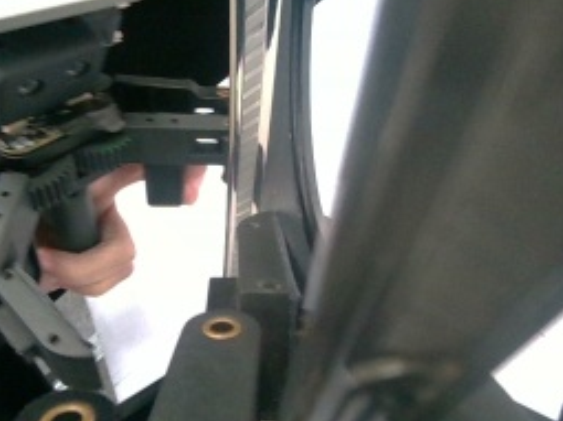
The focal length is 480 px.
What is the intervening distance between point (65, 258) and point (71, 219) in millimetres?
20

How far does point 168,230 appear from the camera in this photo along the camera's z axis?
387mm

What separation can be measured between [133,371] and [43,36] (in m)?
0.223

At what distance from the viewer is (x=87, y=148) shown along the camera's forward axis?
0.602 ft

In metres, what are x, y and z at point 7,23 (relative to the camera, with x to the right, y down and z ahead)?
(-0.081, -0.056, 0.138)

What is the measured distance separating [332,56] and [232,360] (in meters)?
0.415

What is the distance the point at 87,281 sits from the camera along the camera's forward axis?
0.225 meters

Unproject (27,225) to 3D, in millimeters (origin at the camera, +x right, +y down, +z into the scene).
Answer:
(-92, 6, 166)

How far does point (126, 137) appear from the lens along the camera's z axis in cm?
19.1

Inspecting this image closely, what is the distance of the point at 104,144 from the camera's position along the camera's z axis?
187 millimetres

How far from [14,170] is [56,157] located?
0.016 metres

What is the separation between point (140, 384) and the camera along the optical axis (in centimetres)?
29.6

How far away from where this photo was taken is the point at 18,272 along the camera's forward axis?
5.88 inches

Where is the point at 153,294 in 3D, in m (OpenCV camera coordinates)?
(-0.094, 0.062, 0.345)

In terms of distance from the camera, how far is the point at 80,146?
18.3 cm

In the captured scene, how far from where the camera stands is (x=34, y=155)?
0.171 m

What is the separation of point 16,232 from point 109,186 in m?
0.076
